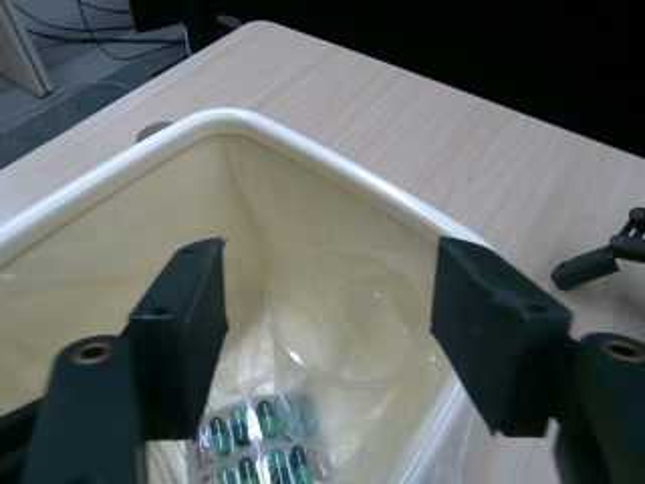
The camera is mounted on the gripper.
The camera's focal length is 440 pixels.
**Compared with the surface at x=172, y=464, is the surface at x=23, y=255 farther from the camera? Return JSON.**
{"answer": false}

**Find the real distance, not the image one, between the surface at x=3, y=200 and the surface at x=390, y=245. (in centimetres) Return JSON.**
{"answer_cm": 34.6}

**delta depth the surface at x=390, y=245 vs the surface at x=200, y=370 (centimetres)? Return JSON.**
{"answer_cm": 11.4}

